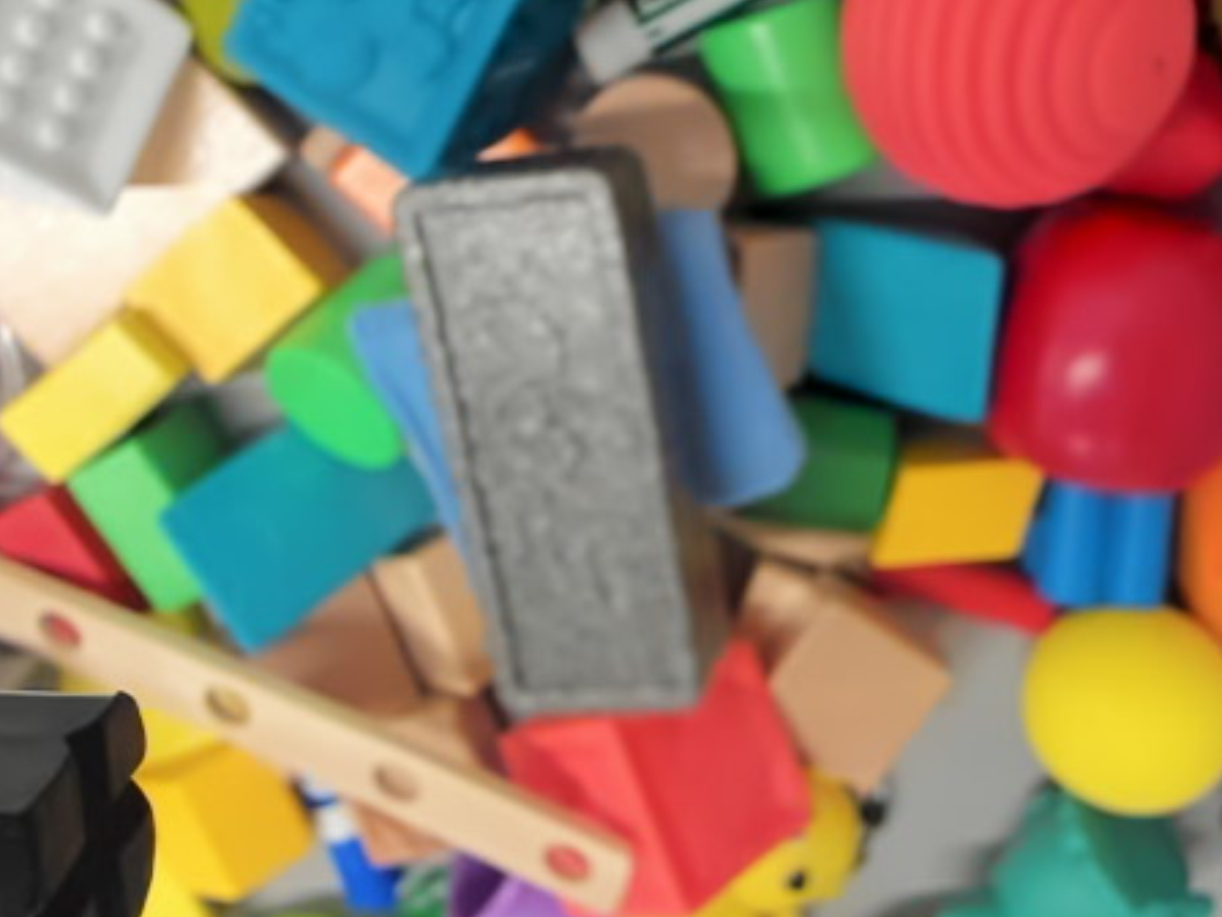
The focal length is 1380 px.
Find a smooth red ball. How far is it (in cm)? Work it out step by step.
Position in the image: (1138, 334)
Opposite edges: (1111, 489), (1163, 210)
Apparent size = √((1163 − 1111)² + (489 − 210)²) = 284 px
Physical size ≈ 7.3 cm
Distance from the camera = focal length × physical size ÷ apparent size = 1380 × 7.3 ÷ 284 = 35.5 cm
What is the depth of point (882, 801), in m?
0.443
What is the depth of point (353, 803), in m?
0.415
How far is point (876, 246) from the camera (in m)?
0.364
